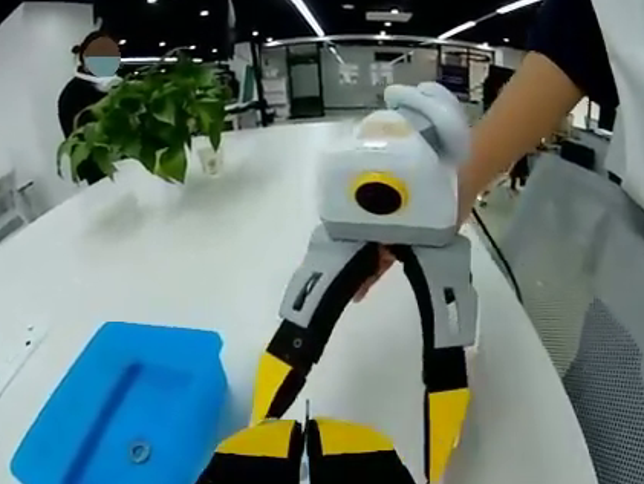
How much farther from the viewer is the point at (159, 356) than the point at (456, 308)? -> Roughly 8.4 cm farther from the camera.
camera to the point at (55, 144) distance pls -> 208.9 cm or so.
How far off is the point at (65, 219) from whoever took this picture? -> The camera is 69.2 cm from the point at (65, 219).
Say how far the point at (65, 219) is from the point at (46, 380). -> Roughly 67.1 cm in a straight line.
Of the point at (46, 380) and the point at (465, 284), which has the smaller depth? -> The point at (465, 284) is in front.
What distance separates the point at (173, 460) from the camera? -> Depth: 14.1 cm.
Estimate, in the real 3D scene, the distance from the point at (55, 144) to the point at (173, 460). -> I get 319.2 cm.
